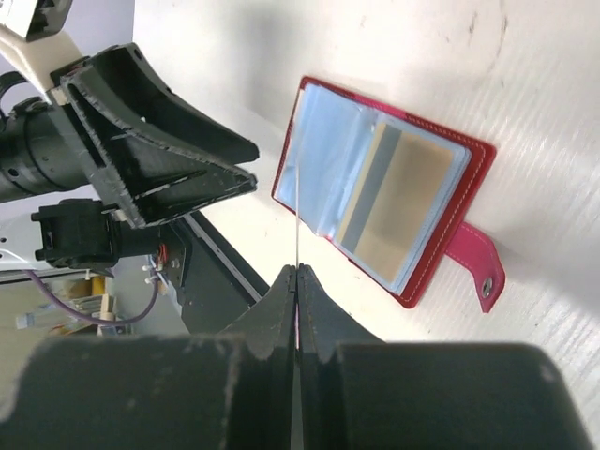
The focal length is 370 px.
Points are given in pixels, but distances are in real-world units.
Straight-line distance, pixel (373, 108) to pixel (177, 199): 0.141 m.
distance from pixel (324, 344) to pixel (527, 140) is roughly 0.154 m
Looking through the camera, pixel (324, 344) is about 0.072 m away.
The photo places pixel (373, 108) at a depth of 0.232 m.
As far as I can tell, pixel (569, 189) is 0.158 m from the camera.
From where the picture was taken, pixel (177, 199) is about 0.244 m away.
Looking through the camera, pixel (527, 140) is about 0.169 m away.
The depth at pixel (523, 179) is 0.172 m.
